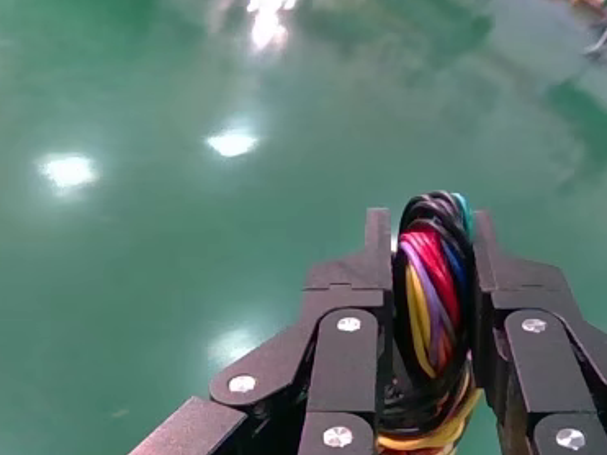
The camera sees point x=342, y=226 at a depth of 2356 millimetres.
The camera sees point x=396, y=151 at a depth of 2880 millimetres.
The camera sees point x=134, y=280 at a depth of 1859 millimetres.
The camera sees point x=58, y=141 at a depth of 2202 millimetres.
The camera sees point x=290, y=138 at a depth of 2683 millimetres.
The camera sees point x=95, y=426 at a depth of 1501 millimetres.
